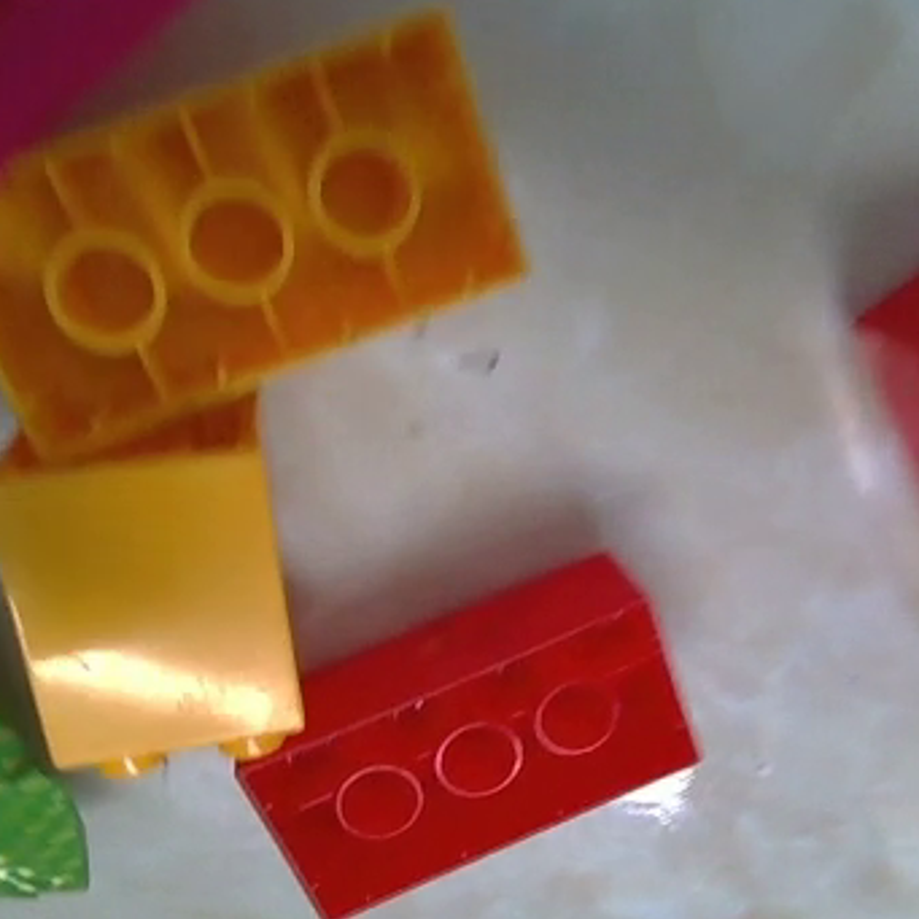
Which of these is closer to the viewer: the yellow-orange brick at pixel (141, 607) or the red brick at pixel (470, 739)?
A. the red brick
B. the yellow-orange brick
B
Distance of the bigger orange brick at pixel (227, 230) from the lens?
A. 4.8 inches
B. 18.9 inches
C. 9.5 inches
A
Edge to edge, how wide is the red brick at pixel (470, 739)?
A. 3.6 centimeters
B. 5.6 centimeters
A
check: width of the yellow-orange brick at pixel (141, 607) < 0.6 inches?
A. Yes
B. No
B
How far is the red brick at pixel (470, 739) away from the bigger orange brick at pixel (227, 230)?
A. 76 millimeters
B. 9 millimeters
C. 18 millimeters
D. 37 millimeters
A
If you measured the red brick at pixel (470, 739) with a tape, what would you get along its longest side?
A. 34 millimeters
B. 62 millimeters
B
